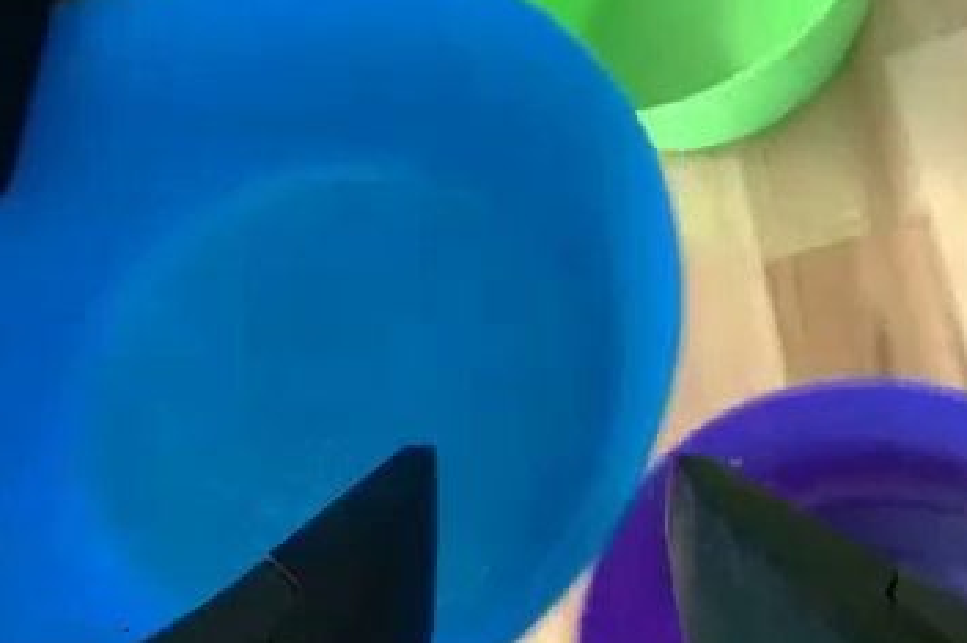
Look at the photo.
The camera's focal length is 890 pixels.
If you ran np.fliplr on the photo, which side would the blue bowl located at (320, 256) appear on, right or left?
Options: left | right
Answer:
right
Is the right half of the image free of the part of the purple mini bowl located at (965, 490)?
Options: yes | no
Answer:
no
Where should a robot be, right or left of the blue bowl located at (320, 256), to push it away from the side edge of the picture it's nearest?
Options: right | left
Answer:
left
